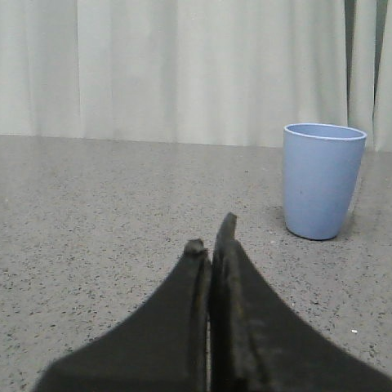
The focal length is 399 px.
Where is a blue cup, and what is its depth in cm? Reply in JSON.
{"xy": [322, 180], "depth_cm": 37.1}
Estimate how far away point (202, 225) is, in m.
0.423
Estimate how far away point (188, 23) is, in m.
0.726
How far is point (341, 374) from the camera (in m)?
0.061
